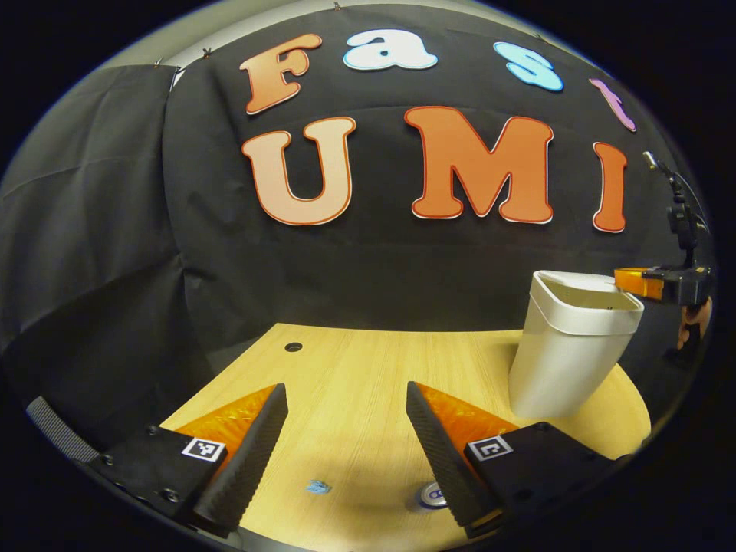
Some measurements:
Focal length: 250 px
Please tell me the depth of the spot at 183,387 as seen from the camera.
About 549mm.
Camera distance of the spot at 239,117?
About 484mm.
Does the spot at 481,440 lie farther from the camera than the spot at 478,341?
Nope.
So how far away from us is the spot at 154,395 in this picture?
About 433mm.
closest to cam between the spot at 524,239 and the spot at 261,409?
The spot at 261,409.
The spot at 183,387 and the spot at 154,395: distance?
About 122mm.
